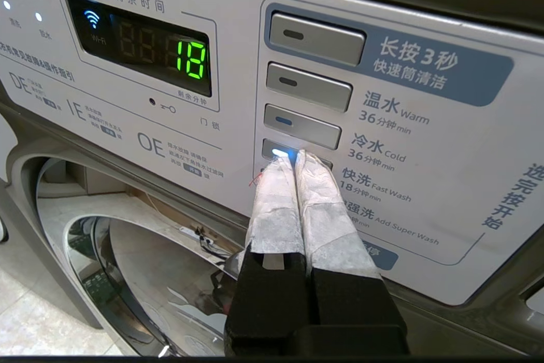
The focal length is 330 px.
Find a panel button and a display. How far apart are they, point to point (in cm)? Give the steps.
Panel button: at (328, 42), depth ≈ 9.6 cm
Display: at (148, 44), depth ≈ 12.9 cm
Gap across the image ≈ 6.6 cm
Depth gap = 12.9 − 9.6 = 3.3 cm
Straight-line distance = √(gap across the image² + depth gap²) = √(6.6² + 3.3²) = 7.4 cm
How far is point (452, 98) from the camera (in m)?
0.091
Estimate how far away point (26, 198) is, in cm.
40.2
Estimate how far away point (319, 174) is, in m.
0.116
